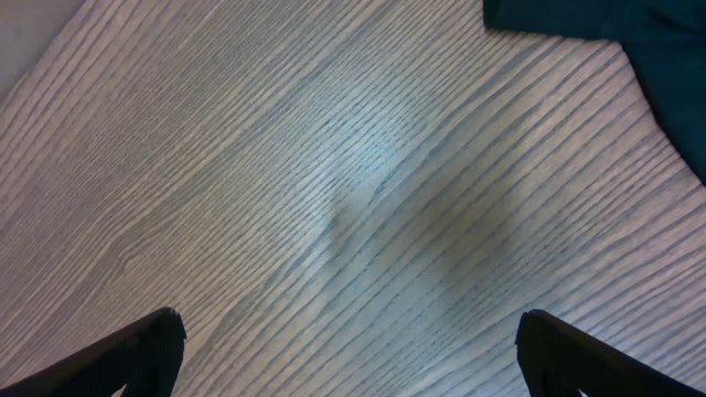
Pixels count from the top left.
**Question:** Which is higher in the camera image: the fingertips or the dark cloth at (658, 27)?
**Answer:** the dark cloth at (658, 27)

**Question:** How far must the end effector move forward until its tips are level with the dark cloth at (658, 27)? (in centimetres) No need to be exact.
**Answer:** approximately 16 cm

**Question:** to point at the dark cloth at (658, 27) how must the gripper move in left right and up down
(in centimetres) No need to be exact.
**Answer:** right: 18 cm and up: 8 cm

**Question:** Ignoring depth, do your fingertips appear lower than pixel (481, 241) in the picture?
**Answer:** yes

